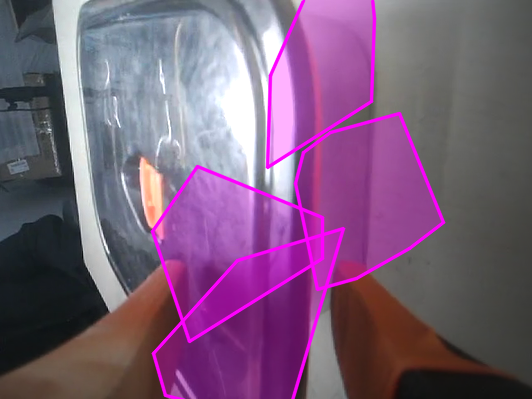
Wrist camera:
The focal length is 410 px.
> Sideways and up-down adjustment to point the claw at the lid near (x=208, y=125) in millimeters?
left: 15 millimetres / up: 47 millimetres
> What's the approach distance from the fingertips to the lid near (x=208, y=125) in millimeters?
about 11 millimetres
